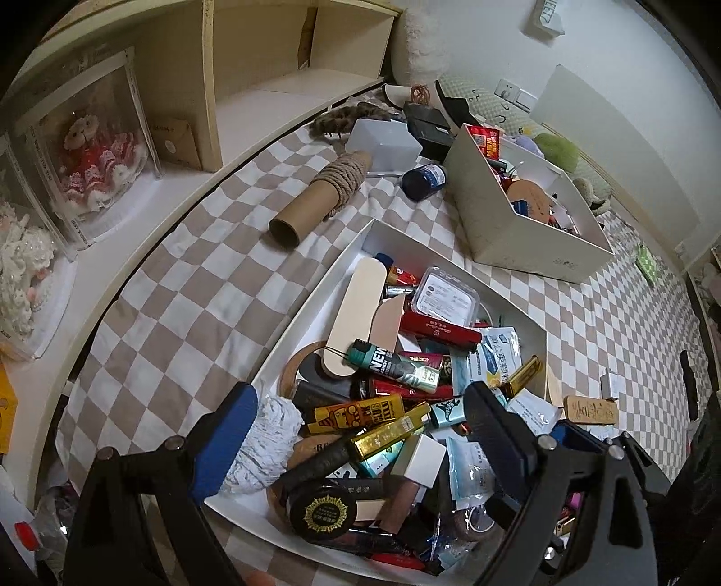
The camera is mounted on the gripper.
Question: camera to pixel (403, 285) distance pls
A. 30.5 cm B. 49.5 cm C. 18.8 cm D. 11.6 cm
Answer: A. 30.5 cm

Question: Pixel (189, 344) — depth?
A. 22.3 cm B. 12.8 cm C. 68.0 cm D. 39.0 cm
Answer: A. 22.3 cm

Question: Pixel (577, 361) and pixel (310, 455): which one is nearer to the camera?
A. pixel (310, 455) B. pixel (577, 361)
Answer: A. pixel (310, 455)

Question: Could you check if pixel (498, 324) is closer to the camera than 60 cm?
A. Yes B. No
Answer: A. Yes

